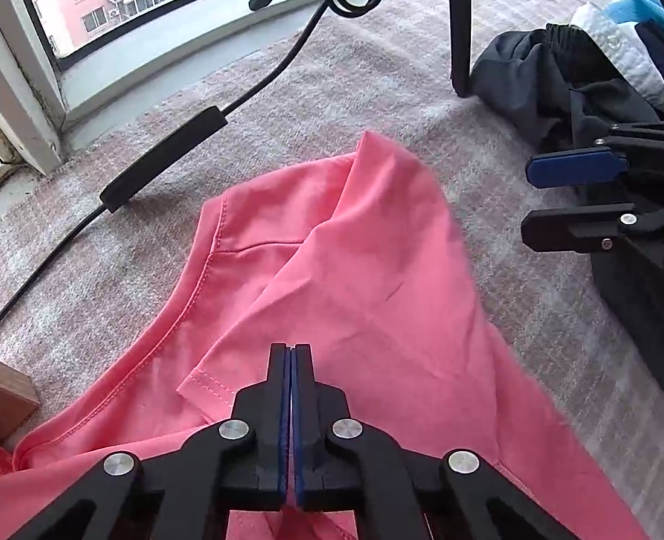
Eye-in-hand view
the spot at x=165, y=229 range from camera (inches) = 6.3
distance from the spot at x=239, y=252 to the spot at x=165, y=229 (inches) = 1.6
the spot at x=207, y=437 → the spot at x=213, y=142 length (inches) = 6.1
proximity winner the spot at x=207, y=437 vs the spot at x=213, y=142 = spot at x=207, y=437
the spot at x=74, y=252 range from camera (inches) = 5.8
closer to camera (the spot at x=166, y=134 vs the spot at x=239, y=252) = spot at x=239, y=252
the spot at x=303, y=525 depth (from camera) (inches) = 4.7
